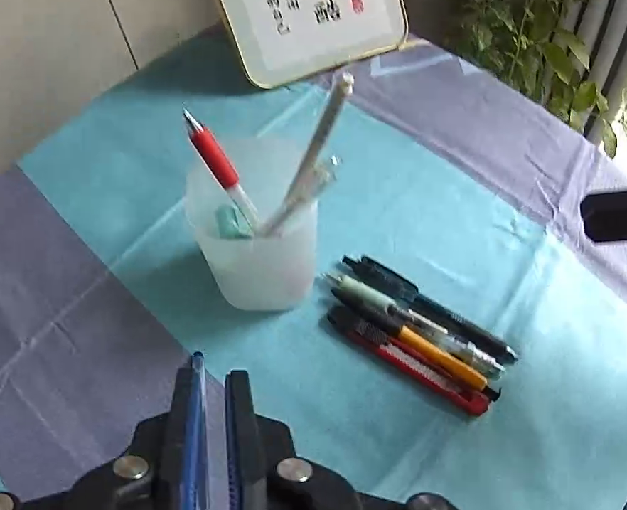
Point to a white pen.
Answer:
[312,158]

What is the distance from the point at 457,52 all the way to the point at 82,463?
0.684 m

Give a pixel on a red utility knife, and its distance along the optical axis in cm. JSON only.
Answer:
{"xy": [425, 373], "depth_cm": 26.5}

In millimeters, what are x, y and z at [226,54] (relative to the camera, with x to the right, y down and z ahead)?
(-85, -218, 430)

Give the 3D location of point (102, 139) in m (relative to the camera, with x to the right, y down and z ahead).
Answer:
(-0.198, -0.115, 0.373)

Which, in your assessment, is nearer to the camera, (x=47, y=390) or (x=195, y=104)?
(x=47, y=390)

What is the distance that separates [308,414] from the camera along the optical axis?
256 mm

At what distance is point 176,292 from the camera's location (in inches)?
11.64

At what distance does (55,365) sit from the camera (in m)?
0.263

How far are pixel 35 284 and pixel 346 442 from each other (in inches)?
10.37

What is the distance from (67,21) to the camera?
482mm

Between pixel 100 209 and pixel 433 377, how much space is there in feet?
0.944

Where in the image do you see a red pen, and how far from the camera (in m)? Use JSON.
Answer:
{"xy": [216, 158], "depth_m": 0.231}

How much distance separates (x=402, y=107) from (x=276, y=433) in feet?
1.169

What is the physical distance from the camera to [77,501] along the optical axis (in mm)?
61

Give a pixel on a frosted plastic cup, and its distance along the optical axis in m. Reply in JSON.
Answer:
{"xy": [258, 252], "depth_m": 0.218}

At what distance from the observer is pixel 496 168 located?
35.6 centimetres

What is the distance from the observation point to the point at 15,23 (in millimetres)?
420

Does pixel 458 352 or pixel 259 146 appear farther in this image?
pixel 458 352

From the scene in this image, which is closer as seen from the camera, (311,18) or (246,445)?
(246,445)

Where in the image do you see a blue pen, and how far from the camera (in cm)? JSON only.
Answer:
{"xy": [196, 449], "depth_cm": 9.1}

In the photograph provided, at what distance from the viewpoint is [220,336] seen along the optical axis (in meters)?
0.281
